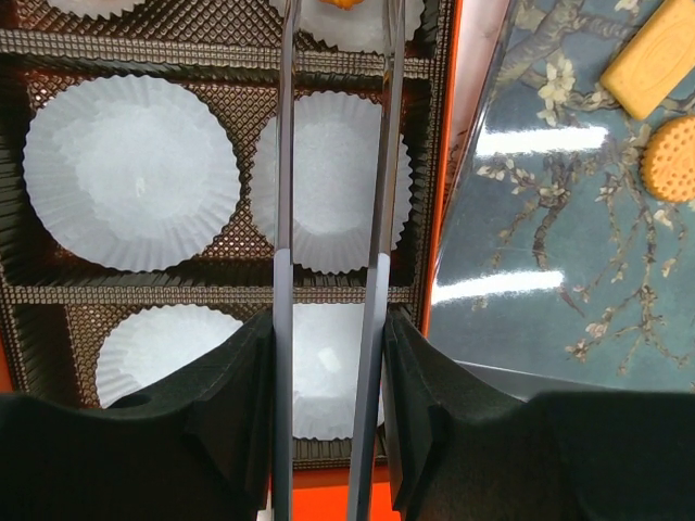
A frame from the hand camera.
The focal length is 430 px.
<question>Depth to the spot at pixel <478, 269>, please. [centimeters] No need to be exact.</question>
<answer>roughly 26 cm</answer>
<question>Need depth of the spot at pixel <121, 453> from the camera. [centimeters] No need to be exact.</question>
<answer>roughly 5 cm</answer>
<question>From where the camera is, is the spot at pixel <436, 188> the more distant one compared to the spot at pixel <547, 211>? Return a boolean.</question>
<answer>false</answer>
